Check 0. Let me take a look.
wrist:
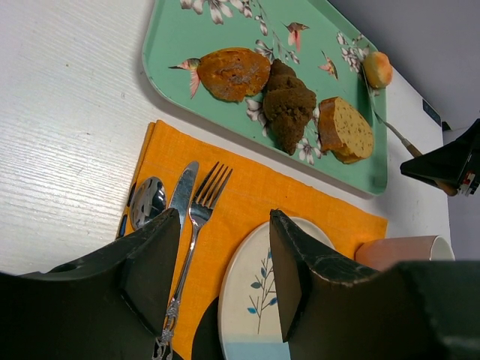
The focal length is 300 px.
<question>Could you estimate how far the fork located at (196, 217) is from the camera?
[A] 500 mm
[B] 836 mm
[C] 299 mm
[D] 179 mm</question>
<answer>C</answer>
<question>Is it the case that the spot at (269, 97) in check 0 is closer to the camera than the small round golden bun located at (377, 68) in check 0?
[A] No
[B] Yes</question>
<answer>B</answer>
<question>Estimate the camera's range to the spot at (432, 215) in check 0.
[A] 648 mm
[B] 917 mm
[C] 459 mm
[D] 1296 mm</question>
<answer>A</answer>
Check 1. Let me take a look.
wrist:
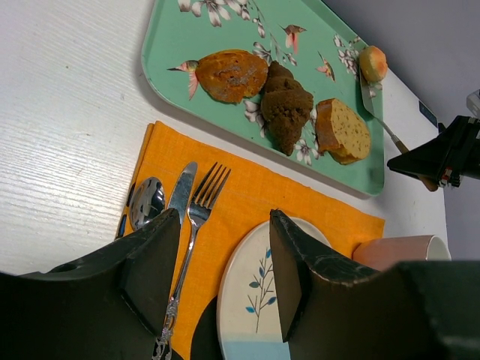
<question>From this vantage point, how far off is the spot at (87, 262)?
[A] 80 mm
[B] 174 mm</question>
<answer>A</answer>
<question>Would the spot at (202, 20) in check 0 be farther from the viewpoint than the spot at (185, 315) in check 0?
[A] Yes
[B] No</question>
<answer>A</answer>
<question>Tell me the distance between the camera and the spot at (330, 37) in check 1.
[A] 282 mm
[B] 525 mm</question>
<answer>B</answer>
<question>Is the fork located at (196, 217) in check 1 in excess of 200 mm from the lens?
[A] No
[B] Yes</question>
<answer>B</answer>
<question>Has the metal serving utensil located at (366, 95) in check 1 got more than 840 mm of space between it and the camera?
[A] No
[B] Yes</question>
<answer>A</answer>
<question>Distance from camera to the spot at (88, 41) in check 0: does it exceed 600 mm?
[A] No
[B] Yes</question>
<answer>A</answer>
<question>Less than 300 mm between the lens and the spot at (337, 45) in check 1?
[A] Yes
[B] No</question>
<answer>B</answer>
